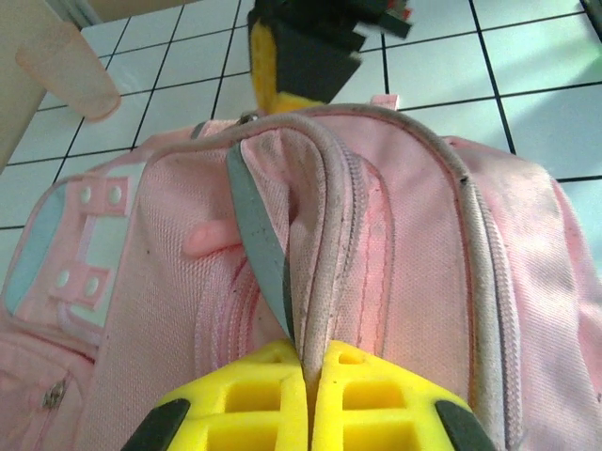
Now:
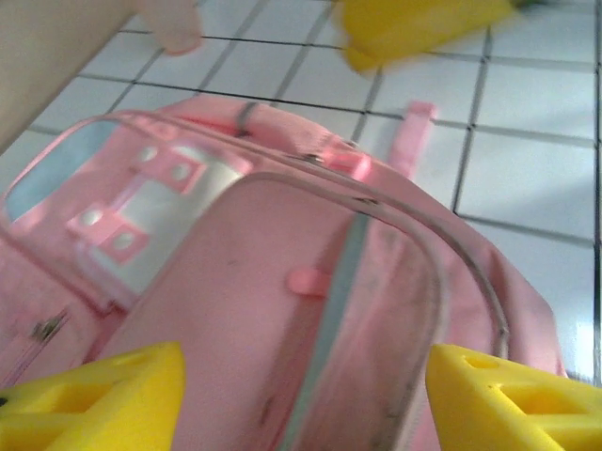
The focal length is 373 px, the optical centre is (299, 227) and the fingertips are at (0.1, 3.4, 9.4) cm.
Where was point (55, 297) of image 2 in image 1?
[58, 361]
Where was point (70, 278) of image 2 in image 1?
[62, 341]
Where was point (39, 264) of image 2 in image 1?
[41, 338]
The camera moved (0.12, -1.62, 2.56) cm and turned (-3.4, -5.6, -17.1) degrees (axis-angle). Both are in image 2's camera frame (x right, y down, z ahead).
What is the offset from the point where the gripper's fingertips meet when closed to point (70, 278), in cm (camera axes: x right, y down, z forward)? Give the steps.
In image 1: (62, 341)
Lens distortion: small
With the camera's turn undone = (62, 341) rotated by (3.4, 5.6, 17.1) degrees = (94, 248)
Shift in y = 248 - 278 = -30 px
Pixels from centre = 248 - 227 = 21 px
Depth = (focal length * move down - pixels from centre * move ahead) / shift = (373 * (-1.62) - 21 * 2.56) / (-30) = (-604.26 - 53.76) / (-30) = -658.02 / (-30) = 21.9 cm
Right of the camera ≈ -13.6 cm
Down from the camera ≈ 3.0 cm
Offset = (right, down, depth) - fingertips = (-13.6, 3.0, 21.9) - (0.1, 3.4, 9.4) = (-13.7, -0.4, 12.5) cm
If I closed now, would that point be between the fingertips? no
